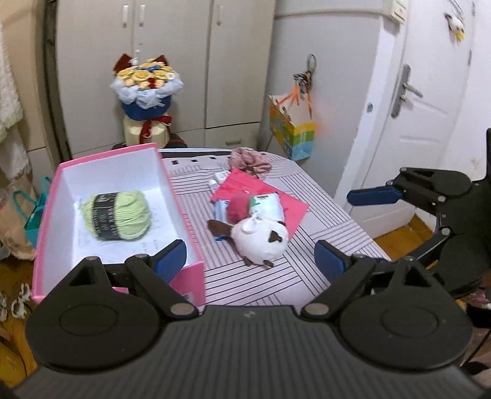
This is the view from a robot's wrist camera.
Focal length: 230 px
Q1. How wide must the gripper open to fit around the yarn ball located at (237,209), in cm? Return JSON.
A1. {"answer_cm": 3.5}

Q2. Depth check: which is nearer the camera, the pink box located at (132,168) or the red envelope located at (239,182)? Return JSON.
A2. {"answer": "pink box"}

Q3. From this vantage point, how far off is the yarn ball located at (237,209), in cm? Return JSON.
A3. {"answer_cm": 36.2}

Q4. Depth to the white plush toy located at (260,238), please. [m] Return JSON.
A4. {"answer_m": 0.334}

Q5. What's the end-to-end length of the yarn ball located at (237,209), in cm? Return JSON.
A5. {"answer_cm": 5.0}

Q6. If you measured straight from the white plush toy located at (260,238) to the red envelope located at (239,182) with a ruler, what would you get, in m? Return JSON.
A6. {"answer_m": 0.173}

